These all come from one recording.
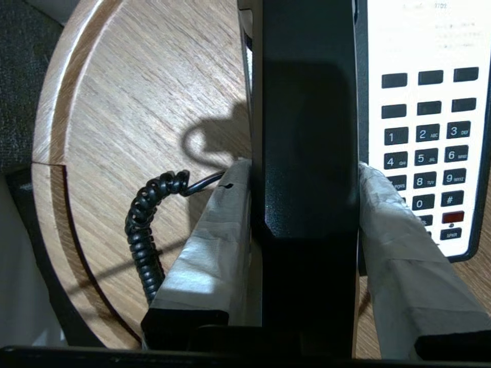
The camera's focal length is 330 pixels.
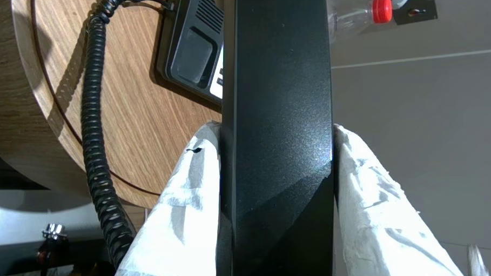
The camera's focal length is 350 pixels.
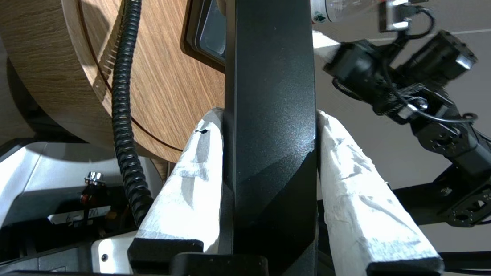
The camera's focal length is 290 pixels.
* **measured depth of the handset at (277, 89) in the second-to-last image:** 10.1 cm
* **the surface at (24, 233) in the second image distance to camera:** 58.5 cm
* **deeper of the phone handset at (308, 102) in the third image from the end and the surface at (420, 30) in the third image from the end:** The surface at (420, 30) in the third image from the end
